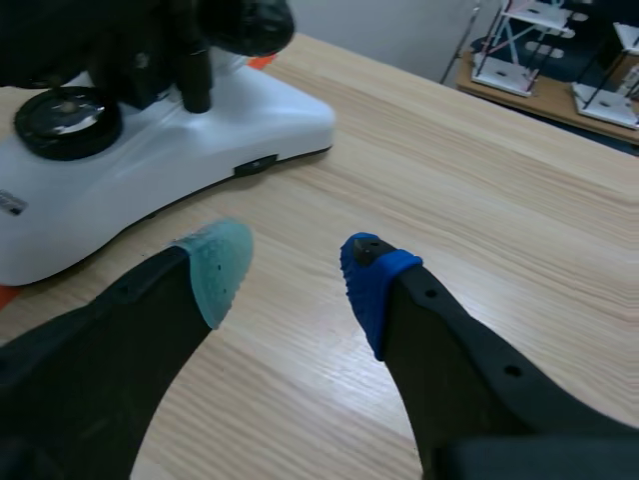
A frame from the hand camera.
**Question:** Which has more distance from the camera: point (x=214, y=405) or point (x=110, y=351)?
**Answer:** point (x=214, y=405)

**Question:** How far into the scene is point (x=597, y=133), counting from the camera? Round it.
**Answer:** ~99 centimeters

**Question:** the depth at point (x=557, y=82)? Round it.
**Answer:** ~108 centimeters

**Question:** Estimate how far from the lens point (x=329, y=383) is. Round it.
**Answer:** ~26 centimeters

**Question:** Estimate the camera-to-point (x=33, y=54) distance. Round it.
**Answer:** ~17 centimeters

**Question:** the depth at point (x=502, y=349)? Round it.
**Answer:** ~6 centimeters

